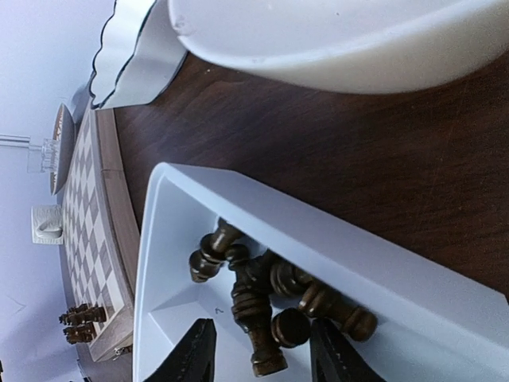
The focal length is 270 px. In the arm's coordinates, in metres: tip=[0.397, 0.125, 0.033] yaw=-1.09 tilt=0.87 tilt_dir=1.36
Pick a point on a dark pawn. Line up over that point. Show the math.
Dark pawn: at (322, 302)
Spot straight below the gripper: (262, 333)
Offset right in the picture ≈ 0.020 m
Offset up in the picture ≈ 0.014 m
Picture right, in the arm's axes = (cos(yaw), sin(yaw)) = (cos(-1.09), sin(-1.09)) = (0.462, -0.887)
Picture up, in the arm's axes = (-sin(yaw), cos(yaw)) = (0.887, 0.462)
Move = offset right × picture right + offset up × picture up = 0.020 × (0.462, -0.887) + 0.014 × (0.887, 0.462) = (0.022, -0.011) m
Goal = tip + move = (0.397, 0.125) + (0.022, -0.011) = (0.419, 0.114) m
Distance to move = √(0.022² + (-0.011)²) = 0.025 m
Lined up before moving (within 0.02 m)? 0.025 ≥ 0.02, so no
